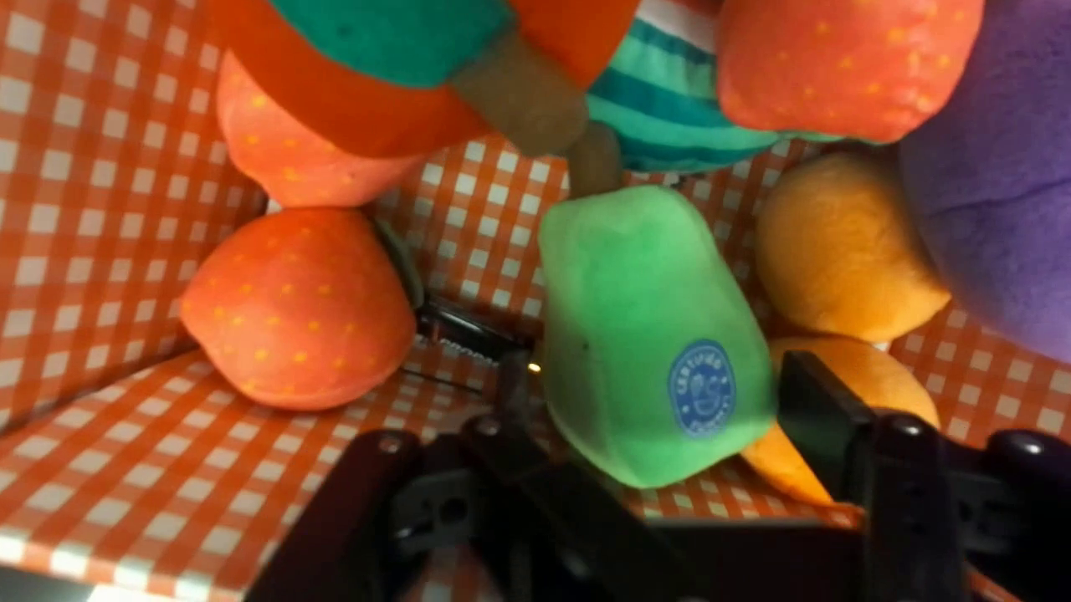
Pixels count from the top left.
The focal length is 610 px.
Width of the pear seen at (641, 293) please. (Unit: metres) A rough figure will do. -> about 0.05 m
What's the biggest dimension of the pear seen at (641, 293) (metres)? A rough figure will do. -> about 0.08 m
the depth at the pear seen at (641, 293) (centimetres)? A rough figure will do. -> about 15 cm
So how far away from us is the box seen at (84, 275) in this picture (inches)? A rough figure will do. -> about 5 in
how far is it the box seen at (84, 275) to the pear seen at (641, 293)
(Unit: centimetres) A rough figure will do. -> about 12 cm
